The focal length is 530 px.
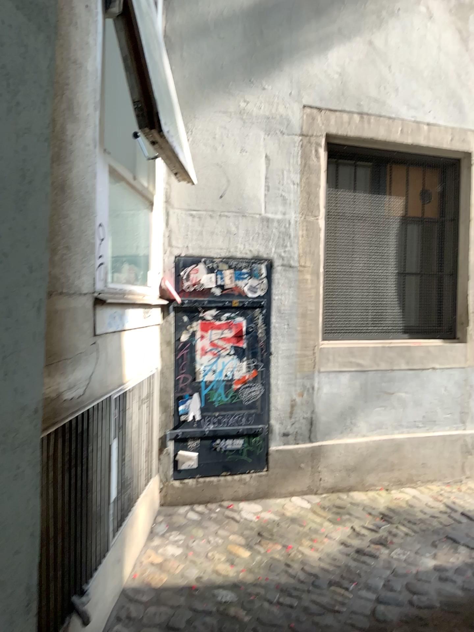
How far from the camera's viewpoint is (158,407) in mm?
2896

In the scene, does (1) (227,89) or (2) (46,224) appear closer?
(2) (46,224)

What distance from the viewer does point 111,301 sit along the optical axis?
6.64ft

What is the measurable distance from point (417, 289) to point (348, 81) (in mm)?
1410

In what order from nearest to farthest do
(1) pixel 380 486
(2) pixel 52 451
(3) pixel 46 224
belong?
1. (3) pixel 46 224
2. (2) pixel 52 451
3. (1) pixel 380 486

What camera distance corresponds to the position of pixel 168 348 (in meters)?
2.97

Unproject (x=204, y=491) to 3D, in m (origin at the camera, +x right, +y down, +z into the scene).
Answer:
(-0.19, 1.01, 3.01)

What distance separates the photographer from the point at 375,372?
3.39 metres

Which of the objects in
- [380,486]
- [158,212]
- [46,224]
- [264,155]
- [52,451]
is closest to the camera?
[46,224]

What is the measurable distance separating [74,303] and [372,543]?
197 centimetres

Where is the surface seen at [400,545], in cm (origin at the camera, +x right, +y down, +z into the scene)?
(82, 117, 265)

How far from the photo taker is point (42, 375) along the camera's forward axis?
52.5 inches

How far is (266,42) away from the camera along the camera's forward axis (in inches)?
120

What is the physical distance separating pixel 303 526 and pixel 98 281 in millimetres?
1762

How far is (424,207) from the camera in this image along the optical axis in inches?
146

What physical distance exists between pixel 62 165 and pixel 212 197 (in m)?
1.53

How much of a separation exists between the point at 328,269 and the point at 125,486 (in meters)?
1.81

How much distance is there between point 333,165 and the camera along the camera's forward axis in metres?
3.33

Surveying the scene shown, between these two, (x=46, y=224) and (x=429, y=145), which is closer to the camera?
(x=46, y=224)

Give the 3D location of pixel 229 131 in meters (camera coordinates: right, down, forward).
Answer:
(-0.05, -1.05, 3.01)

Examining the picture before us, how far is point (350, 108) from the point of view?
10.7 ft

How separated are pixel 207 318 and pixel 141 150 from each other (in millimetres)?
1005
